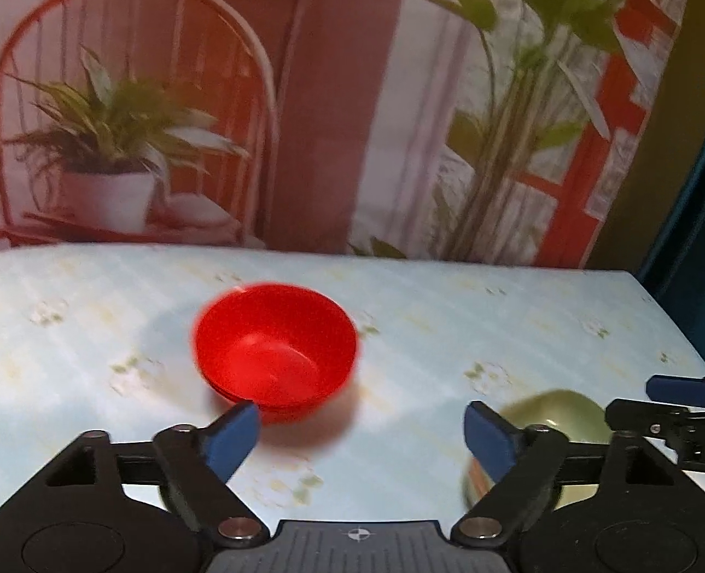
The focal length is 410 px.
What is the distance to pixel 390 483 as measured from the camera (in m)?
0.27

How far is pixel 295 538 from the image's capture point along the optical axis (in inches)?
2.20

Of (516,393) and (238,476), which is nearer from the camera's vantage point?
(238,476)

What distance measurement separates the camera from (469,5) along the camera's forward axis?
1.233 feet

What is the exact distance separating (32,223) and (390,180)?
535mm

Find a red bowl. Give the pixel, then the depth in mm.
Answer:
[274, 348], 335 mm

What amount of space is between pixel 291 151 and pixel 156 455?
44.9cm

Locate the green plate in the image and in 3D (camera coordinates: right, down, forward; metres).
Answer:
[558,410], at (0.172, 0.102, 0.300)

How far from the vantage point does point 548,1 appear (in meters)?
0.37

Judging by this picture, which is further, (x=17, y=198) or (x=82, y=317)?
(x=17, y=198)

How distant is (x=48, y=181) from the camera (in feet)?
1.45

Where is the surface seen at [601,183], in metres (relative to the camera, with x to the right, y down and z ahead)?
(0.381, -0.165, 0.532)

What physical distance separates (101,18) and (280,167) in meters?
0.31

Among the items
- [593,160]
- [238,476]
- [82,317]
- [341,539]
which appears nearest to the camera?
[341,539]

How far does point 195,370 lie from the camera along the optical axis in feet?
1.05

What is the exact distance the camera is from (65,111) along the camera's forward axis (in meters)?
0.39

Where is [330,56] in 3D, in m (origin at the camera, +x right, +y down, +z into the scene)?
(-0.026, -0.258, 0.408)

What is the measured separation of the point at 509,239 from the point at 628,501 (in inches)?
22.35

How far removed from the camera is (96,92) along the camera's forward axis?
0.38 m
